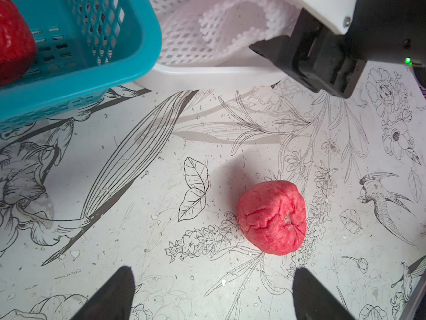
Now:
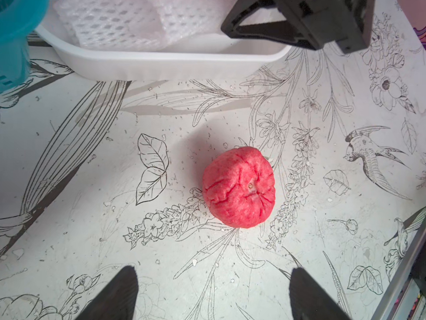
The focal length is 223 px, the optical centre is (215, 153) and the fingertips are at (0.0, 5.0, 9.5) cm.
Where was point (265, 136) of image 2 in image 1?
[291, 171]
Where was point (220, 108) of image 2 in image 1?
[255, 141]
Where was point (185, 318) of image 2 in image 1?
out of view
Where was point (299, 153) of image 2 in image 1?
[319, 189]
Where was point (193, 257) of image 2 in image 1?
[223, 277]
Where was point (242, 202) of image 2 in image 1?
[281, 231]
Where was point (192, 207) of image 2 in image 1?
[225, 229]
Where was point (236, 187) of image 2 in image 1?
[276, 217]
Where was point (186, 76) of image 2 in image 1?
[228, 110]
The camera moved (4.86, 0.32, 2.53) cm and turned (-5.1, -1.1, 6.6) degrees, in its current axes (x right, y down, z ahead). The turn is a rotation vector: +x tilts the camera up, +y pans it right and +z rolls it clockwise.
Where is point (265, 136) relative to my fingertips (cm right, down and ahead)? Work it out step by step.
Match in image 1: (291, 171)
Lens distortion: small
Without the rotation = (291, 171) rotated by (5.1, 1.1, -6.6) degrees = (296, 142)
Shift in x = 296 - 265 = 31 px
Pixels from centre = 296 - 215 = 81 px
Depth = (focal length * move right - pixels from centre * move ahead) / shift = (223 * 4.86 - 81 * 2.53) / 31 = (1083.78 - 204.93) / 31 = 878.85 / 31 = 28.4 cm
Right of the camera ≈ 6.4 cm
Down from the camera ≈ -2.0 cm
From the fingertips = (right, down, depth) - fingertips = (6.4, -2.0, 28.4) - (0.0, 5.0, 9.5) = (6.4, -7.0, 18.9) cm
Would closing now pinch that exact spot? no
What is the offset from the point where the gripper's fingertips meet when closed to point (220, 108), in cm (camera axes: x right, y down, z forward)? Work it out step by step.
Match in image 1: (255, 141)
Lens distortion: small
Without the rotation = (255, 141) rotated by (5.1, 1.1, -6.6) degrees = (257, 116)
Shift in x = 257 - 220 = 37 px
Pixels from centre = 257 - 215 = 42 px
Depth = (focal length * move right - pixels from centre * move ahead) / shift = (223 * 4.86 - 42 * 2.53) / 37 = (1083.78 - 106.26) / 37 = 977.52 / 37 = 26.4 cm
Right of the camera ≈ 0.7 cm
Down from the camera ≈ -5.0 cm
From the fingertips = (right, down, depth) - fingertips = (0.7, -5.0, 26.4) - (0.0, 5.0, 9.5) = (0.7, -10.0, 16.9) cm
Would closing now pinch that exact spot? no
